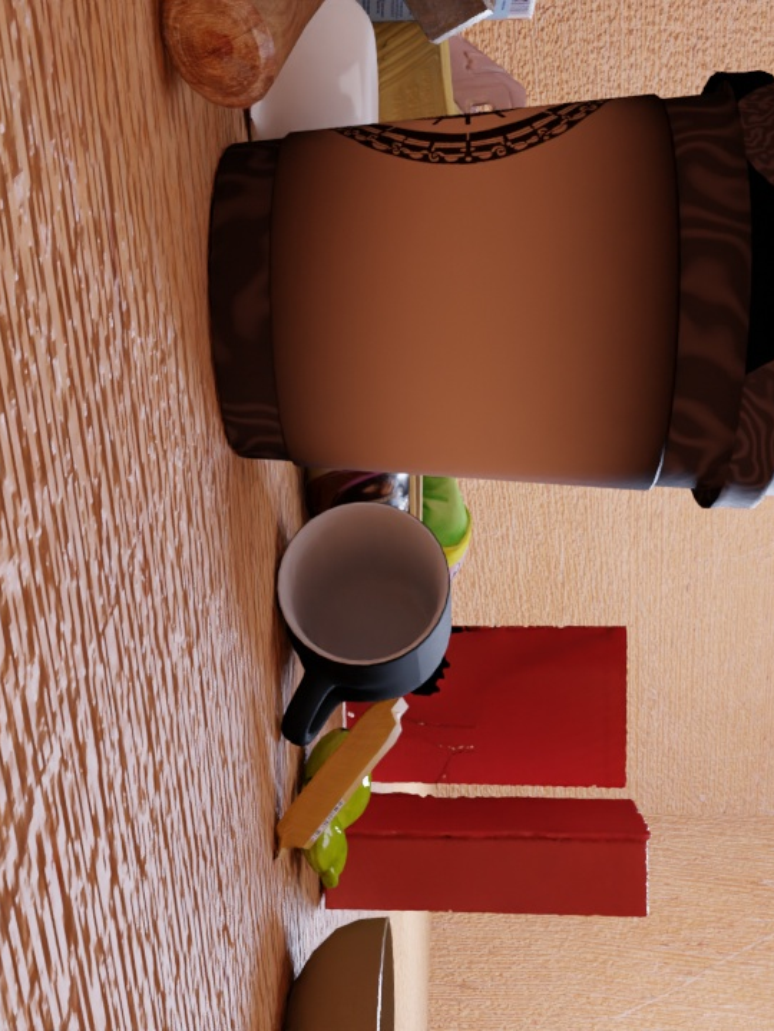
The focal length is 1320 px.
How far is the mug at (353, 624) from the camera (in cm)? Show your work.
Edge pixels: (315, 516), (313, 739)
True size ≈ 11.5 cm
Apparent size = √((315 − 313)² + (739 − 516)²) = 223 px
Depth = focal length × true size / apparent size = 1320 × 11.5 / 223 = 68.1 cm
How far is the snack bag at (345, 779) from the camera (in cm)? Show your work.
Edge pixels: (403, 697), (280, 850)
True size ≈ 9.7 cm
Apparent size = √((403 − 280)² + (850 − 697)²) = 196 px
Depth = focal length × true size / apparent size = 1320 × 9.7 / 196 = 65.3 cm
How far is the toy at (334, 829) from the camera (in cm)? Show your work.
Edge pixels: (335, 729), (333, 888)
True size ≈ 9.0 cm
Apparent size = √((335 − 333)² + (888 − 729)²) = 159 px
Depth = focal length × true size / apparent size = 1320 × 9.0 / 159 = 74.7 cm
